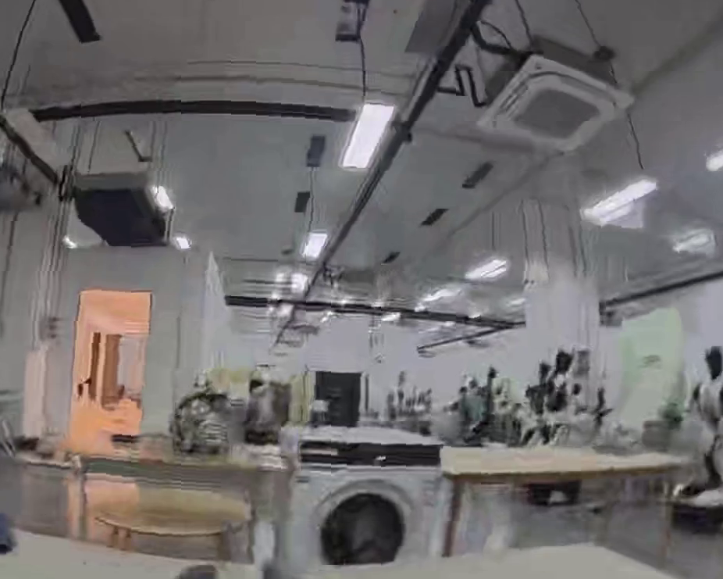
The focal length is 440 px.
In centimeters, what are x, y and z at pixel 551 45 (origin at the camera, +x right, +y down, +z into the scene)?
(154.4, -186.1, 300.4)

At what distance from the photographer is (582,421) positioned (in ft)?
14.173

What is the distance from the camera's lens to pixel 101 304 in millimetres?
6283

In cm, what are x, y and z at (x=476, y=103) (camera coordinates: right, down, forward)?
(112.1, -169.9, 390.7)

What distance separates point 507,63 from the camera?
10.836 feet

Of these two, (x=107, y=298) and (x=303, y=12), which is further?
(x=107, y=298)

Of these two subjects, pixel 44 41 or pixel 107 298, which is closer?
pixel 44 41

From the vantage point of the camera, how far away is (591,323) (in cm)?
697.8

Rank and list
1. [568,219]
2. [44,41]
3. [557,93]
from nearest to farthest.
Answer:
1. [557,93]
2. [44,41]
3. [568,219]

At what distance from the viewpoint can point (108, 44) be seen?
4718 millimetres

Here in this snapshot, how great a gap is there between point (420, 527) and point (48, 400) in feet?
20.072

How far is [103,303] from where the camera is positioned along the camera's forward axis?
6.293 metres

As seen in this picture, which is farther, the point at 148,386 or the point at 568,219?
the point at 568,219

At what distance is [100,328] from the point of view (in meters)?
6.336

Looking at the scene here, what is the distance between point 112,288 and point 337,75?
14.959 feet

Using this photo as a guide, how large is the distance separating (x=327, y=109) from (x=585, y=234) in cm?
523.9

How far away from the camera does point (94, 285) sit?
5947 mm

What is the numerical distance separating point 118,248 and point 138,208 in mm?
1337

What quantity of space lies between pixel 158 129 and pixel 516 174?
6.481 m

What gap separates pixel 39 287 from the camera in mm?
5079

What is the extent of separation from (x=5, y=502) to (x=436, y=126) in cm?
756.3

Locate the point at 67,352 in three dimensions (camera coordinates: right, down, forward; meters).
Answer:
(-4.334, 0.824, 5.556)

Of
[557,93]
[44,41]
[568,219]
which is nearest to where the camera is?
[557,93]
